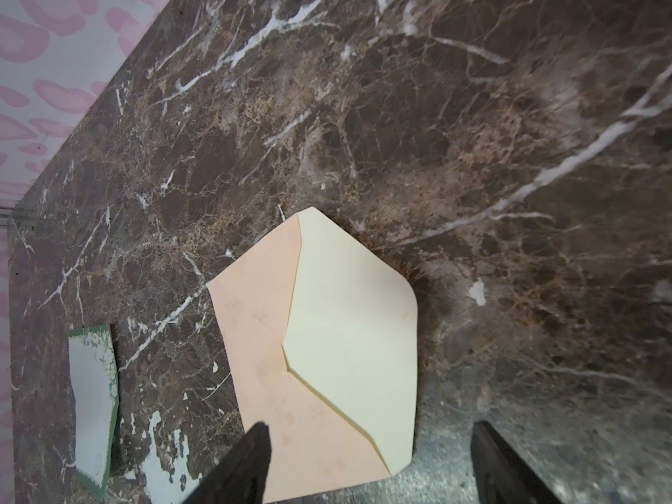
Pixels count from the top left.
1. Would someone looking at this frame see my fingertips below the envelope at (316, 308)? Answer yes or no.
Yes.
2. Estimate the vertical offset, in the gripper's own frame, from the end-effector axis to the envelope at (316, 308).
Shift 0.027m down.
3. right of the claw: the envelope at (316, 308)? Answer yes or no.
no
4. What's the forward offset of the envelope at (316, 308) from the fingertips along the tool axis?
0.089m ahead.
